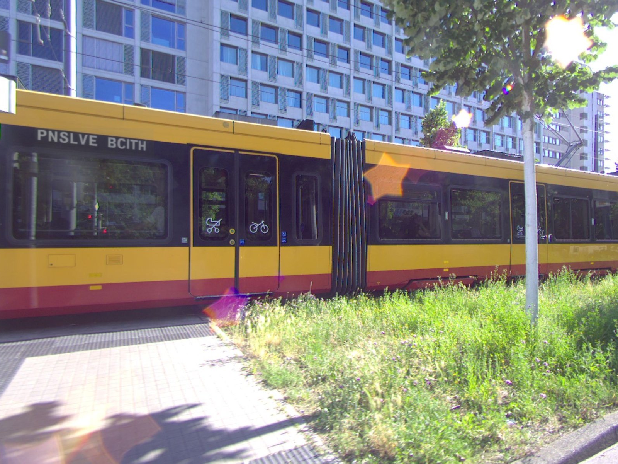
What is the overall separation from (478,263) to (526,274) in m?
4.48

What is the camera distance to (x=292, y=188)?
7182 millimetres

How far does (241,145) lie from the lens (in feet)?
21.6

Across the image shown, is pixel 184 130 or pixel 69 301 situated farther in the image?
pixel 184 130

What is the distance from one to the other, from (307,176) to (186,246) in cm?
253

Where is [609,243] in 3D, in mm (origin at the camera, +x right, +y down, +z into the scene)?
(9481, 352, 11611)

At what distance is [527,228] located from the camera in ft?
15.7

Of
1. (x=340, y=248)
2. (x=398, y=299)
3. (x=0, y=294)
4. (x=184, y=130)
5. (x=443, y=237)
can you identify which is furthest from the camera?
(x=443, y=237)

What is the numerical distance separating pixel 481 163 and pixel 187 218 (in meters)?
7.03

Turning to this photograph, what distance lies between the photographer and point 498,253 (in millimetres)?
9357

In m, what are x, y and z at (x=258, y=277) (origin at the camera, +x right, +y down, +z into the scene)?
(-0.87, 0.77, 6.65)

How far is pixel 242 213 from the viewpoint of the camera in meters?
6.64

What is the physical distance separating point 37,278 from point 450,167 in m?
8.05

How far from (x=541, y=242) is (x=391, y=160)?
5.35 meters

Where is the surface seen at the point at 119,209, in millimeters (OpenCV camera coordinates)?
(-2819, -323, 5802)

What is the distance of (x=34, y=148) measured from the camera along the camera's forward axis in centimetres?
541

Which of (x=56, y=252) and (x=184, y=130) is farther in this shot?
(x=184, y=130)

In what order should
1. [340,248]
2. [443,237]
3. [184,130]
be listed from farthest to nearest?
1. [443,237]
2. [340,248]
3. [184,130]

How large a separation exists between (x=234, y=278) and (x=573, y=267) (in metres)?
9.93

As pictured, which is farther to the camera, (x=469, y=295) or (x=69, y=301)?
(x=469, y=295)

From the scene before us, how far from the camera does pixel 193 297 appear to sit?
6161 millimetres

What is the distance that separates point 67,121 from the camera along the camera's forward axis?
5544 millimetres

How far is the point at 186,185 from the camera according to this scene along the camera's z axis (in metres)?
6.29
